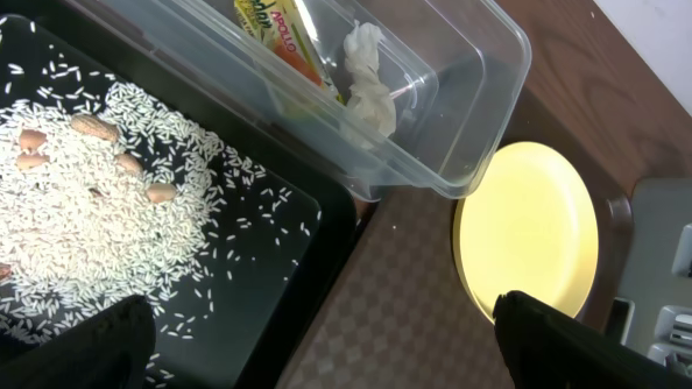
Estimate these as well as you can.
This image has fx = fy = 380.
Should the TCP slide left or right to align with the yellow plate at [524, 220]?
For the yellow plate at [524, 220], it's right.

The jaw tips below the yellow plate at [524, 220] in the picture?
Yes.

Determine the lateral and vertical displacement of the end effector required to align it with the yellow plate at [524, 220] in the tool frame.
Go 205 millimeters to the right and 131 millimeters down.

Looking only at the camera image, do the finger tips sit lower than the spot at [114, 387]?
No.

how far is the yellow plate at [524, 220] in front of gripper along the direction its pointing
253 millimeters.

